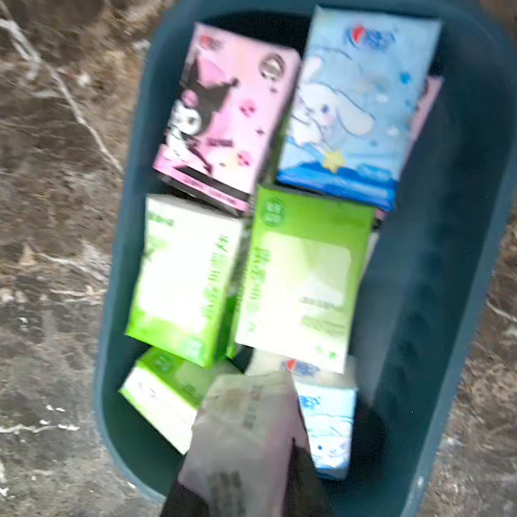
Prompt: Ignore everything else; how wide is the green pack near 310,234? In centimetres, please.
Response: 5.1

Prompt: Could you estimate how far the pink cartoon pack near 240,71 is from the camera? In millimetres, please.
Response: 188

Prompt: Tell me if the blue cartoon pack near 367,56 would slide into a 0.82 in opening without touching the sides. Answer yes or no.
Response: No

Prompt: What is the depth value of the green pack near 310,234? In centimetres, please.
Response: 18.6

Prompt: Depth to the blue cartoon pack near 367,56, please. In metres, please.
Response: 0.176

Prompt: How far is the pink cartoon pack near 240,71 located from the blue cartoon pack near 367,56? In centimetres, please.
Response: 5.5

